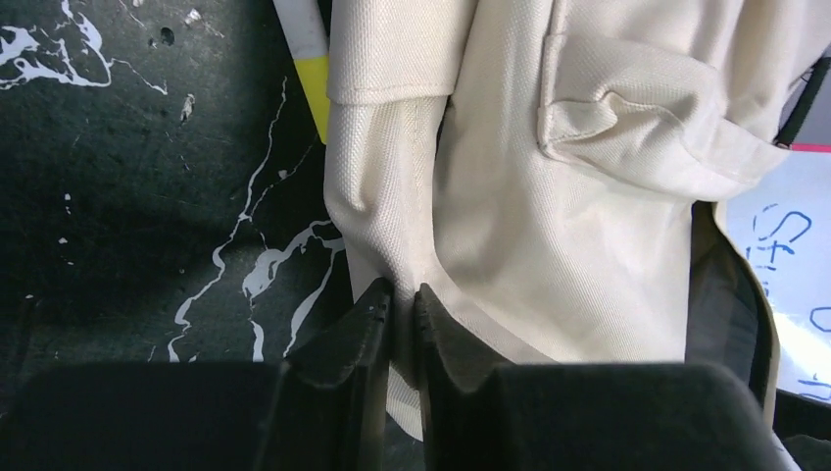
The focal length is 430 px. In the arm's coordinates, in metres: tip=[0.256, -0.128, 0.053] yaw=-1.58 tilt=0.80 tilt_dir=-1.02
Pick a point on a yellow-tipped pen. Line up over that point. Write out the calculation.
Yellow-tipped pen: at (314, 93)
Going straight down, the gripper lands at: (336, 246)
Error right in the image ~ -0.008 m
Error up in the image ~ 0.063 m
Image right, in the arm's axes = (cos(yaw), sin(yaw)) = (cos(-1.58), sin(-1.58)) = (-0.009, -1.000)
Image up, in the arm's axes = (-sin(yaw), cos(yaw)) = (1.000, -0.009)
Move = error right * image right + error up * image up = -0.008 * (-0.009, -1.000) + 0.063 * (1.000, -0.009) = (0.063, 0.007) m
New position = tip + move = (0.256, -0.128) + (0.063, 0.007) = (0.319, -0.121) m
Length of the move = sqrt(0.063**2 + 0.007**2) = 0.063 m
Lined up before moving (within 0.02 m)? 0.063 >= 0.02, so no
